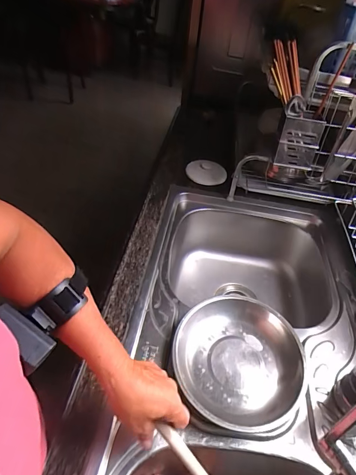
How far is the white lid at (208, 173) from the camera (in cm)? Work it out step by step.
Edges: (185, 170), (227, 175)
Real size ≈ 11.8 cm
Apparent size = √((227 − 185)² + (175 − 170)²) = 42 px
Focal length ≈ 330 px
Depth = focal length × real size ÷ apparent size = 330 × 11.8 ÷ 42 = 92.7 cm
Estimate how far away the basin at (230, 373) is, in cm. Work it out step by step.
Edges: (239, 296), (239, 433)
Real size ≈ 21.7 cm
Apparent size = 433 − 296 = 137 px
Depth = focal length × real size ÷ apparent size = 330 × 21.7 ÷ 137 = 52.3 cm
